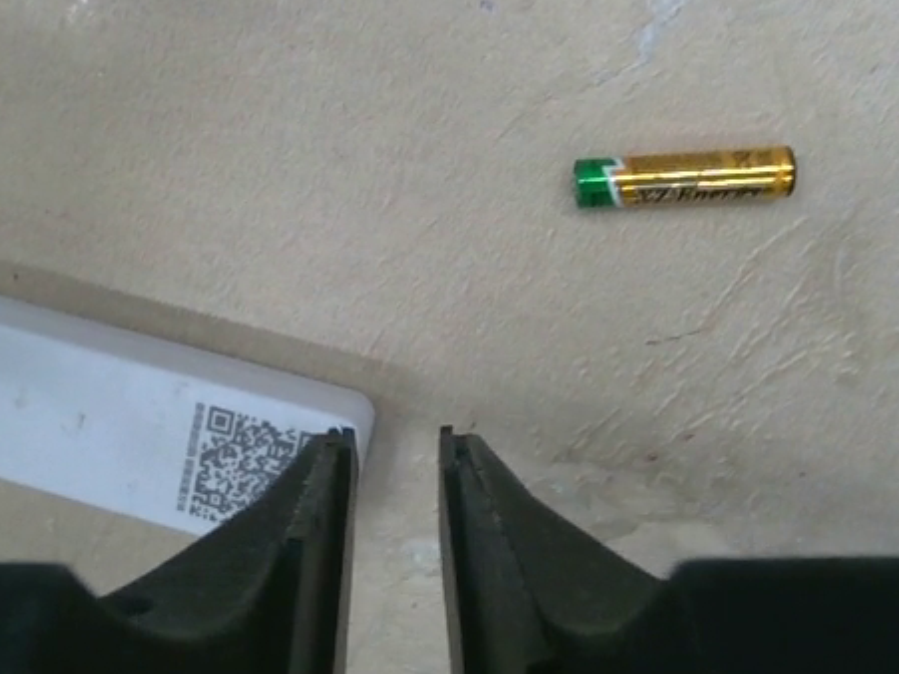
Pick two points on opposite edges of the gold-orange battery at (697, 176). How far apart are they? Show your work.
Real size ≈ 4.2 cm
Endpoints: (574, 183), (793, 171)
Size in the image = √((793 - 574)² + (183 - 171)²) = 219 px
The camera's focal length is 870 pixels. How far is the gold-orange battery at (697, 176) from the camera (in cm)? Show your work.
Distance from the camera = focal length × real size / size in the image = 870 × 4.2 / 219 = 16.7 cm
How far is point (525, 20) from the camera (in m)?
0.179
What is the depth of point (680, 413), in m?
0.189
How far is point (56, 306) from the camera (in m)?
0.204
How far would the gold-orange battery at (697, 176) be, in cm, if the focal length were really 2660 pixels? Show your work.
Distance from the camera = focal length × real size / size in the image = 2660 × 4.2 / 219 = 51.0 cm
